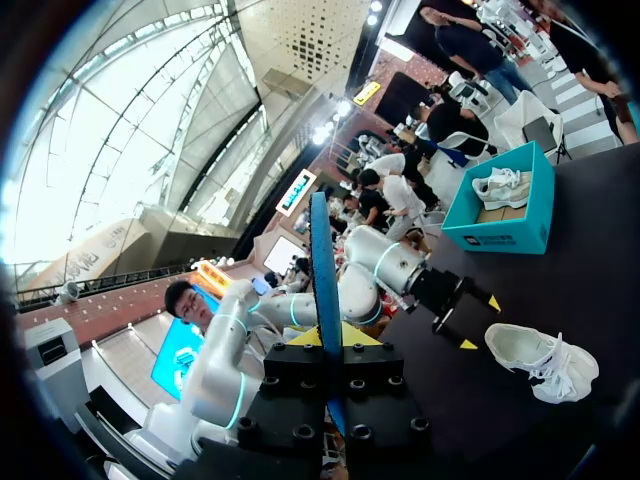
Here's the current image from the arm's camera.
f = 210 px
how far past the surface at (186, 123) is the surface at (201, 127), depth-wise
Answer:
roughly 1.7 ft
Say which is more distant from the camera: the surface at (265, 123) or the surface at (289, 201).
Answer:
the surface at (289, 201)
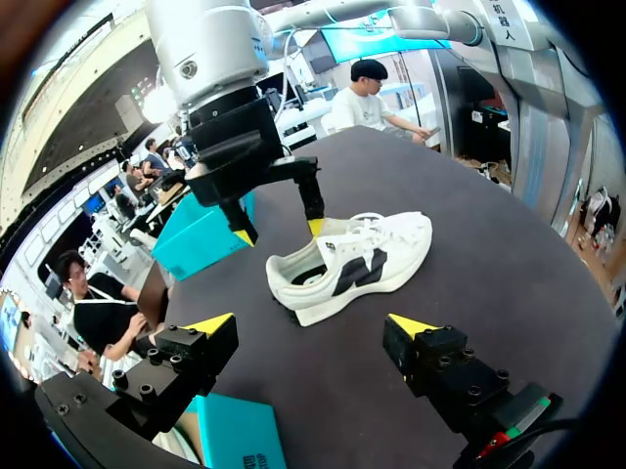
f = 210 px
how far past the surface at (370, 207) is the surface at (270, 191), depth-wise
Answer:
roughly 0.9 ft
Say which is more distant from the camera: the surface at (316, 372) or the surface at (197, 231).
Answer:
the surface at (197, 231)
